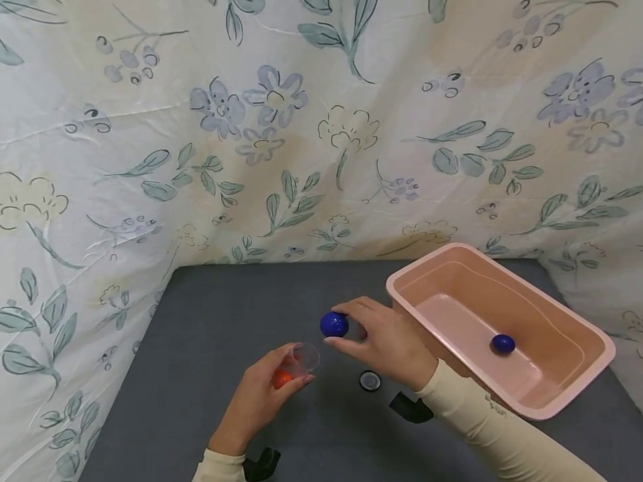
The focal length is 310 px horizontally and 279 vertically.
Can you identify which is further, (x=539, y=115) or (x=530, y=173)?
(x=530, y=173)

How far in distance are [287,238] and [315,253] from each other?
0.104 m

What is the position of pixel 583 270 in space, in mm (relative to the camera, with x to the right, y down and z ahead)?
(595, 75, 723)

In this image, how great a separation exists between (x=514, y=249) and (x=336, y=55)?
0.677 m

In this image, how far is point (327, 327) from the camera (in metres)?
0.441

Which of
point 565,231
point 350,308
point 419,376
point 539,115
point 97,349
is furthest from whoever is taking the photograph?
point 565,231

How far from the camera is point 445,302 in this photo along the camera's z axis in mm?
761

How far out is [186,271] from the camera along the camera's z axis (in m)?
0.887

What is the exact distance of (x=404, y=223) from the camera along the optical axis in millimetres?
740

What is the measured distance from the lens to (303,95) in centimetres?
52.1

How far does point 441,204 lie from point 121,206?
641 millimetres

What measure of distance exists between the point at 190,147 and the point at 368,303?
448mm

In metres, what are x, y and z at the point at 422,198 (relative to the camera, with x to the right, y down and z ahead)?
(0.218, -0.101, 0.684)

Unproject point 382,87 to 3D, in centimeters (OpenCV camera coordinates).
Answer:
(9.5, -26.3, 48.8)

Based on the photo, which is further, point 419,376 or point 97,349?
point 97,349

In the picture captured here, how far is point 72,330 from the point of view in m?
0.532

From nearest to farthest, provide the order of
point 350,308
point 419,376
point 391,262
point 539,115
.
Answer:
point 419,376 < point 350,308 < point 539,115 < point 391,262

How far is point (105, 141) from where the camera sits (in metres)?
0.492

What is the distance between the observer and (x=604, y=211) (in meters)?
0.645

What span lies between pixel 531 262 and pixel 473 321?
329 mm

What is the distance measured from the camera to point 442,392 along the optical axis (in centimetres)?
35.6

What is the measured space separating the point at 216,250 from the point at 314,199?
14.01 inches

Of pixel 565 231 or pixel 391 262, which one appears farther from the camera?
pixel 391 262
